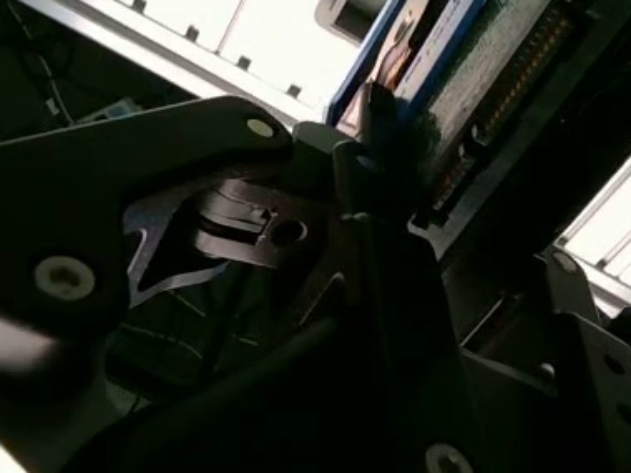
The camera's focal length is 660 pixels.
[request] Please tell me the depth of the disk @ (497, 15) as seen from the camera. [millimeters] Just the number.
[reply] 127
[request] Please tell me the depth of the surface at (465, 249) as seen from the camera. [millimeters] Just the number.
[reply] 125
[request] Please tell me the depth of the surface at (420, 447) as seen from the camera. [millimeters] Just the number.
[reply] 70
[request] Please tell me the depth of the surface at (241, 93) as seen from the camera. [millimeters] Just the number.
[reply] 477
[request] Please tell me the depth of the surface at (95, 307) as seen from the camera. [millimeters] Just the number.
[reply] 72
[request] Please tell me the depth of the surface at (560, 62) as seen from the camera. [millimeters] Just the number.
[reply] 107
